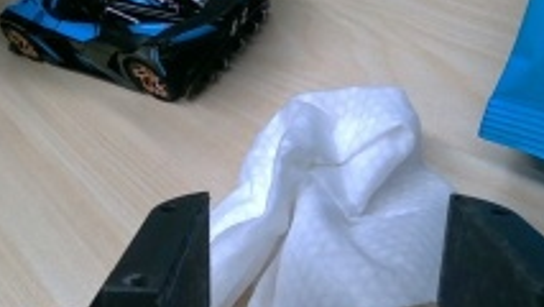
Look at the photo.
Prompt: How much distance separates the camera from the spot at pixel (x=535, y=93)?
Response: ~140mm

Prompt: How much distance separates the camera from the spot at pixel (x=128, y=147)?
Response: ~218mm

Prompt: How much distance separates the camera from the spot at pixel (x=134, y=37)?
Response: ~215mm

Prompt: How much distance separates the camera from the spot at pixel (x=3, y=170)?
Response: ~230mm

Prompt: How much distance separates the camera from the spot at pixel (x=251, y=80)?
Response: ~222mm

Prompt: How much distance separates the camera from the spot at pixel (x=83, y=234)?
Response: ~195mm

